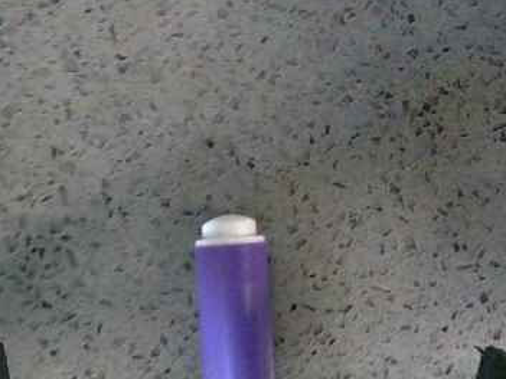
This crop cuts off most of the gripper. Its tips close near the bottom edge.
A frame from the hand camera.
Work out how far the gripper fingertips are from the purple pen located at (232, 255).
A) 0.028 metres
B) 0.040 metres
A
